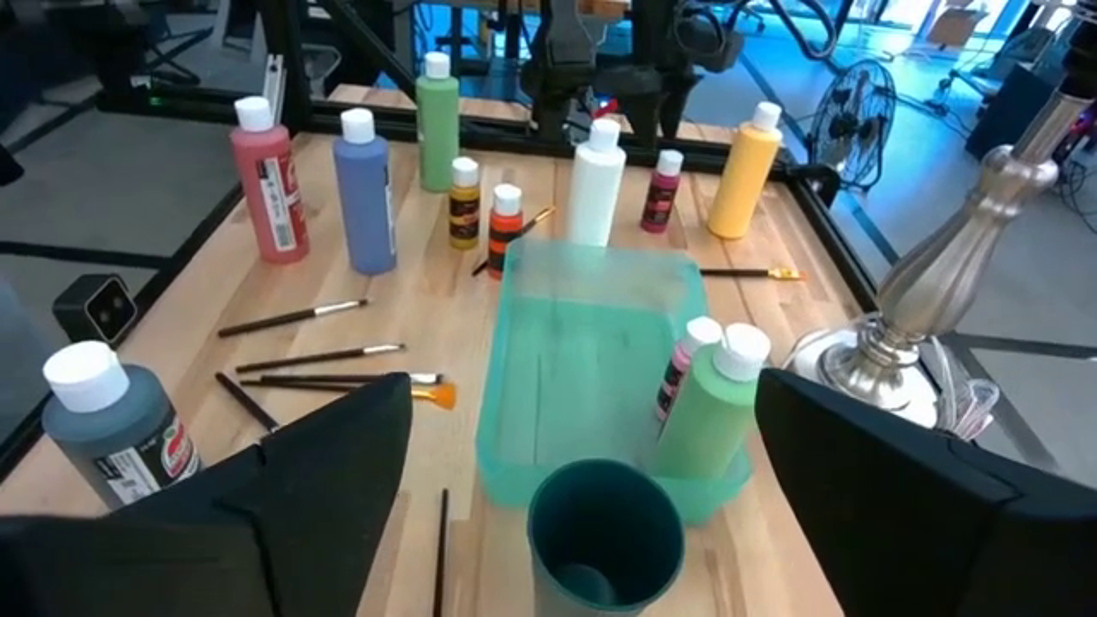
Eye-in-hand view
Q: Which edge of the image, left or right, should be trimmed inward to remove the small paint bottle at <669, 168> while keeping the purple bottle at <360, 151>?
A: right
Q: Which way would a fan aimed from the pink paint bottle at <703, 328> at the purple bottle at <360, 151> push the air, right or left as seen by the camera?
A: left
